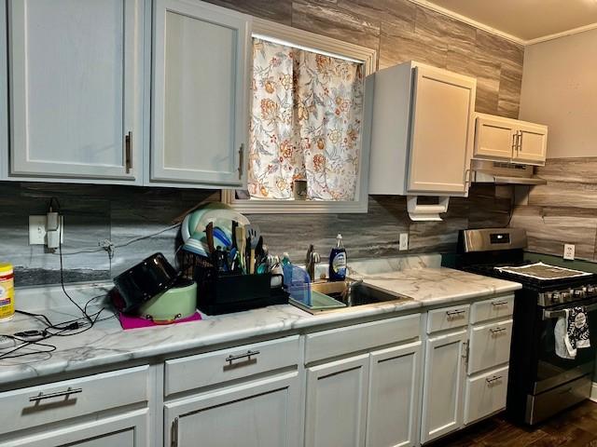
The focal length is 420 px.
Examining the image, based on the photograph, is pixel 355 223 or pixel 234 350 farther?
pixel 355 223

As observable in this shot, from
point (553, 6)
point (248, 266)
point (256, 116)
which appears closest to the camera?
point (248, 266)

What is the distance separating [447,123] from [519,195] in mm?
1398

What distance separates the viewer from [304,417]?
1761 mm

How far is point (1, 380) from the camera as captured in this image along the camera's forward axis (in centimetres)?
114

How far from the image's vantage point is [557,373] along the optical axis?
2613mm

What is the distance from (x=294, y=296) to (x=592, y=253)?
91.1 inches

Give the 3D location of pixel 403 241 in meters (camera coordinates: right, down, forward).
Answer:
(0.72, 0.12, 2.85)

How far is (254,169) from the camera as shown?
2.28m

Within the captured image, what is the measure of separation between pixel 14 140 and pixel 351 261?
184cm

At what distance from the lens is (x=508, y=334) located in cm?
249

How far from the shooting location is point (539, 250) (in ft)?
10.8

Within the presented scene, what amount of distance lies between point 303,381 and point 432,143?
5.04ft

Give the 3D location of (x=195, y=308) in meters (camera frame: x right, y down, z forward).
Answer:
(-0.42, 0.35, 1.70)

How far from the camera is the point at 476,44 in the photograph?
309cm

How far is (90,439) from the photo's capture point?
130 centimetres

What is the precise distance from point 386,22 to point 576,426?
282 cm

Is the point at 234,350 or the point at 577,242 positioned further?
the point at 577,242

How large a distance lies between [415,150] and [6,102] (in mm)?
1919

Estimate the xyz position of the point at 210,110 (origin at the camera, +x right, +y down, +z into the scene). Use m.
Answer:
(-0.36, -0.47, 1.72)

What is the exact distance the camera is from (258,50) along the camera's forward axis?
2215 mm

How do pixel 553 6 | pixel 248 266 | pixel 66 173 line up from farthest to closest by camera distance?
pixel 553 6
pixel 248 266
pixel 66 173

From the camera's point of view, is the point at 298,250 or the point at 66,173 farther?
the point at 298,250
